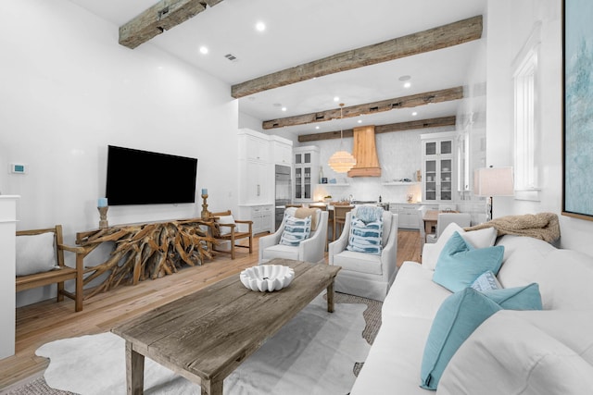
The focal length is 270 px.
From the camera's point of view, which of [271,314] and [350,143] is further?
[350,143]

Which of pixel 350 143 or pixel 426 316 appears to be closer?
pixel 426 316

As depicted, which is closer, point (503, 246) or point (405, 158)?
point (503, 246)

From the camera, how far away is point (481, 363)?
0.58 m

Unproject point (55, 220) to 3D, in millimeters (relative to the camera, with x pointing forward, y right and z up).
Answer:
(2861, -2527, -243)

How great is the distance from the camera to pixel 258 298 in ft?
5.73

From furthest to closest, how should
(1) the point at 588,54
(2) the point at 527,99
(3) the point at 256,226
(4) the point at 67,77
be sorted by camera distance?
1. (3) the point at 256,226
2. (4) the point at 67,77
3. (2) the point at 527,99
4. (1) the point at 588,54

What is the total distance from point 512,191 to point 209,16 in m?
3.66

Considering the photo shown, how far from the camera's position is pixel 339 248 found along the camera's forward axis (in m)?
3.04

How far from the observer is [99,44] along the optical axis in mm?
3227

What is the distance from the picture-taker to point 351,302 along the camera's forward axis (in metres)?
2.65

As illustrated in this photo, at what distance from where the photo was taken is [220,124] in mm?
4898

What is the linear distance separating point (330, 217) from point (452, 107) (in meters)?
3.84

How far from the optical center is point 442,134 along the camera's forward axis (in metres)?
6.75

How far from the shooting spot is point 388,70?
14.7 ft

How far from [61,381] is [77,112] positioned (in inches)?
107

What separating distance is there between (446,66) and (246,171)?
13.3ft

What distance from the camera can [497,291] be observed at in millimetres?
1019

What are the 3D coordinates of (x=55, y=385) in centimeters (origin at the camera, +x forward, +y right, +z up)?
(153, -135, -105)

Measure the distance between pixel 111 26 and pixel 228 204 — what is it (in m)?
3.00

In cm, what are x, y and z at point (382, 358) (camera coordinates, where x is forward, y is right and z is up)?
(113, 35, -66)

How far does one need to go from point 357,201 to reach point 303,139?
2727mm

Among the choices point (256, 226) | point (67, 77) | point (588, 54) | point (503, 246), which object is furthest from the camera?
point (256, 226)
